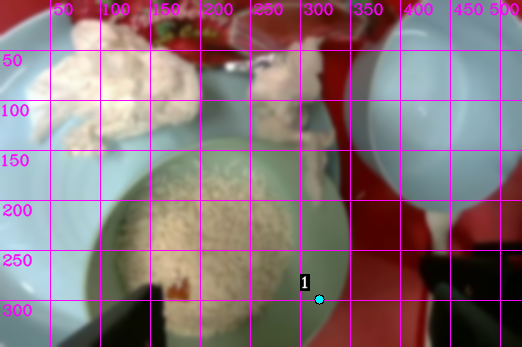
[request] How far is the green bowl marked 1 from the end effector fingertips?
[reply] 129 mm
